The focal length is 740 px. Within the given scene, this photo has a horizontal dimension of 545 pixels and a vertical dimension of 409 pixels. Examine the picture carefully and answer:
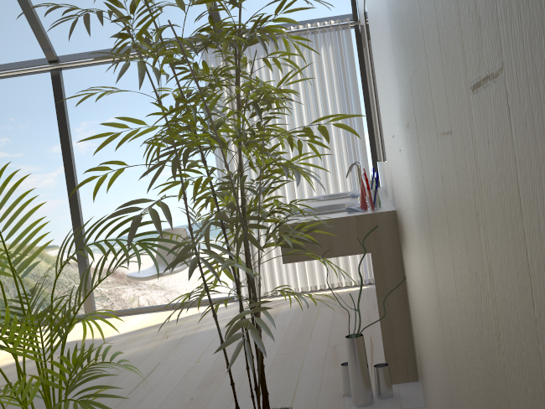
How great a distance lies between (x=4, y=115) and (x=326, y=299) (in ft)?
38.3

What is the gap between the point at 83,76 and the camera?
15958 mm

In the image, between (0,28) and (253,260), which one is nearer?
(253,260)

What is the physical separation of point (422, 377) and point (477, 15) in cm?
238

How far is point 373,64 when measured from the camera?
3814 mm

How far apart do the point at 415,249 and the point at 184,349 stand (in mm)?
2830

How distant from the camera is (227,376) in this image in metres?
3.87

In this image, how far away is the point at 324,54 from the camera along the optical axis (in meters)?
5.76

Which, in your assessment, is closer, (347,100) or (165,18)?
(347,100)

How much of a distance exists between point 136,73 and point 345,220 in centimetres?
1360

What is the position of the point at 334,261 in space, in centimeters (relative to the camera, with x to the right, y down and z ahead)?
(49, 45, 585)

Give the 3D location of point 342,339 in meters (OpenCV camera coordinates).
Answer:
(0.40, 0.78, 4.27)

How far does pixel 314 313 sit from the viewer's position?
5.14 meters

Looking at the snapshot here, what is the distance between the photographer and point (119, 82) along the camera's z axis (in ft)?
52.9

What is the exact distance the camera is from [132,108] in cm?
1619

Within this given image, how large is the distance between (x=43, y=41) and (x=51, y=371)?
431 cm

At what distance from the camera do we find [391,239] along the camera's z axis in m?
3.28

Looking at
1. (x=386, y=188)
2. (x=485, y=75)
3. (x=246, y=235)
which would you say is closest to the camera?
(x=485, y=75)

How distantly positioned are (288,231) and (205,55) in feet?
13.0

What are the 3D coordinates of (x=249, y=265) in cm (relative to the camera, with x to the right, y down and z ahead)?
(-7, 19, 231)

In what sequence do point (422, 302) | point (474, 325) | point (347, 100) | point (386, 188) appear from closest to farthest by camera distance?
point (474, 325)
point (422, 302)
point (386, 188)
point (347, 100)

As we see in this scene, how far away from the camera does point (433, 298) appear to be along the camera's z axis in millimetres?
1633
